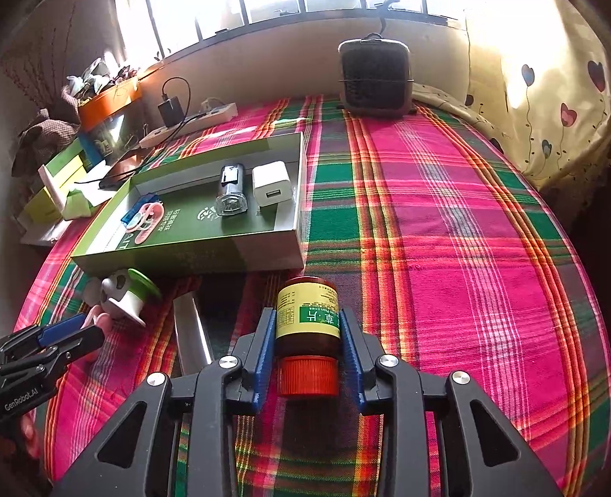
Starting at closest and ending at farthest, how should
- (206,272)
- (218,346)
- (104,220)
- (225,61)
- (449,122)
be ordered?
(218,346) → (206,272) → (104,220) → (449,122) → (225,61)

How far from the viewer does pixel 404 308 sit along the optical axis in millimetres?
129

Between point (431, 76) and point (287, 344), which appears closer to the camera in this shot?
point (287, 344)

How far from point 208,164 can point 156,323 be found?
7.23 inches

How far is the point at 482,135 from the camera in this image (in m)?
0.278

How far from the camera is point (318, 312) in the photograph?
10.4 centimetres

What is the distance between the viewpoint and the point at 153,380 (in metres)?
0.061

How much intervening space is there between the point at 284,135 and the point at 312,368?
0.217 m

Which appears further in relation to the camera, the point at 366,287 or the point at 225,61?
the point at 225,61

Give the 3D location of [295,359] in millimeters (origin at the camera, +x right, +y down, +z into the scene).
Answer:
(-4, 46, 93)

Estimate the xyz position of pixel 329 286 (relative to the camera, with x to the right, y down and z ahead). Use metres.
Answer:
(0.012, 0.018, 0.117)

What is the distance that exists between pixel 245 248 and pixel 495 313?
0.162 meters

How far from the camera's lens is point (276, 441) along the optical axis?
0.297ft

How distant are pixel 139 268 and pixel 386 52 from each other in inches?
15.87

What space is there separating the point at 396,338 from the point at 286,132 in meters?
0.313

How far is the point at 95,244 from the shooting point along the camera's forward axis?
0.652 feet

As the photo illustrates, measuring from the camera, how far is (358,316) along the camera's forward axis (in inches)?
5.17

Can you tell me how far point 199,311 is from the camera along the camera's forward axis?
0.141 metres

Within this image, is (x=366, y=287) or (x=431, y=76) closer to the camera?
(x=366, y=287)

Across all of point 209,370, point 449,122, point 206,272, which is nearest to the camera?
point 209,370

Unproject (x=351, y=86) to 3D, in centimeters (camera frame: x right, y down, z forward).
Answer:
(7.2, -25.2, 31.2)

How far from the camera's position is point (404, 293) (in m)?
0.135

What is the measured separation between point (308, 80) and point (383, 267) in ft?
1.719
